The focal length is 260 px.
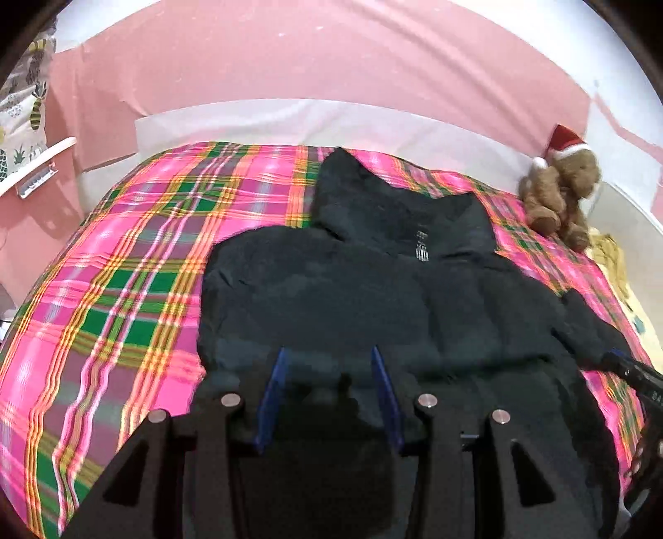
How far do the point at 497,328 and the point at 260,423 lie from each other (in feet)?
0.910

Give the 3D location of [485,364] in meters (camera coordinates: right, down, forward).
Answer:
(0.159, 0.080, 0.213)

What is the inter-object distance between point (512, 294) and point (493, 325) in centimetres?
8.8

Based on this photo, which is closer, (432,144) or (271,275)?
(271,275)

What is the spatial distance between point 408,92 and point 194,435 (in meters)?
0.836

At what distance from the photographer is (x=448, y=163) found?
71.7cm

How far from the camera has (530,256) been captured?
0.473 m

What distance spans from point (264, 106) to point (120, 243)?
555mm

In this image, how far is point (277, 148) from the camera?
24.99 inches

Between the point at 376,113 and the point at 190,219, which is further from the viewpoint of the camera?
the point at 376,113

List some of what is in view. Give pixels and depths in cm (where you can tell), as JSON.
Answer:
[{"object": "red Santa hat", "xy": [563, 138]}, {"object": "pineapple-print cloth", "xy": [29, 104]}, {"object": "pink wall", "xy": [311, 62]}, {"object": "pink plaid cover", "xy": [124, 270], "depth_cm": 26.9}, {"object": "black padded jacket", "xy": [373, 299], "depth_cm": 23.7}]

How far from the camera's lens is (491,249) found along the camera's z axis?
34.5 cm

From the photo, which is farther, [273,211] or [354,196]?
[273,211]

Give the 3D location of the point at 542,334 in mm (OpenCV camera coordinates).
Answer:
(287, 67, 246)

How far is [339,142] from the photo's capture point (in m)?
0.681

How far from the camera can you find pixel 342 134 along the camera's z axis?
0.664 meters

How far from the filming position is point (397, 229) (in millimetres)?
331

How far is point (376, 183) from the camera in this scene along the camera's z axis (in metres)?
0.424
